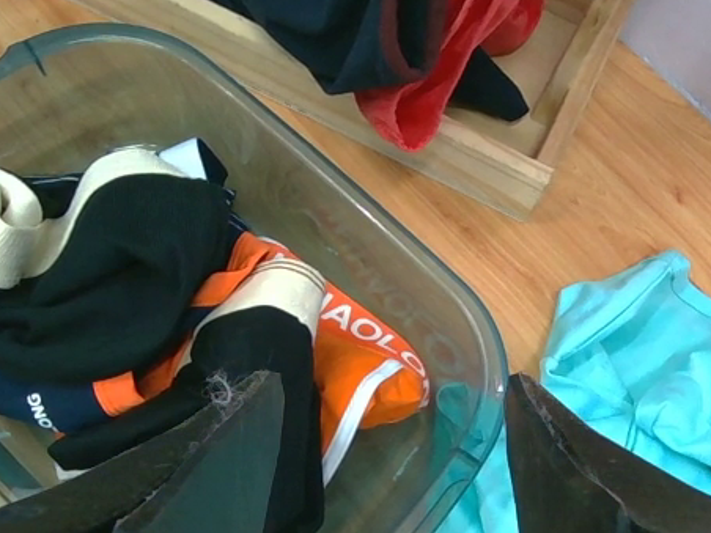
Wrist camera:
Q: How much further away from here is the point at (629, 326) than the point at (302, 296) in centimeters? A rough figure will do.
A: 10 centimetres
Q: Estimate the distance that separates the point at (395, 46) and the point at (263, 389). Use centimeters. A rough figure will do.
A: 25 centimetres
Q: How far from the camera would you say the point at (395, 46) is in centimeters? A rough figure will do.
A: 34 centimetres
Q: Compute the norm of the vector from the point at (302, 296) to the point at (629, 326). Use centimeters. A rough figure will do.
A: 24 centimetres
